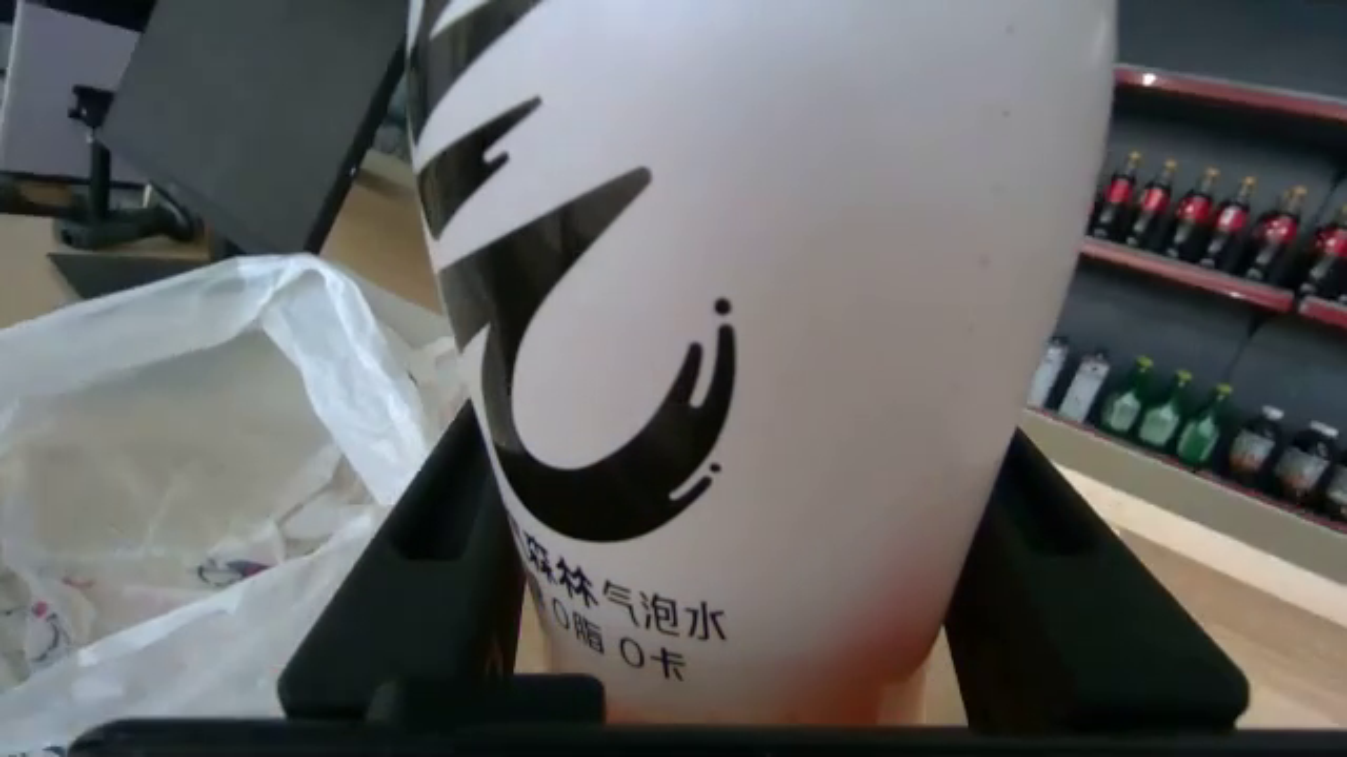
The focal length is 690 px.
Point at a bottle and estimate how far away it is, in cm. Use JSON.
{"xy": [779, 316], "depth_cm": 5.8}
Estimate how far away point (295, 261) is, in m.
0.401
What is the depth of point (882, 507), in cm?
6.8
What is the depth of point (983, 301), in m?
0.060
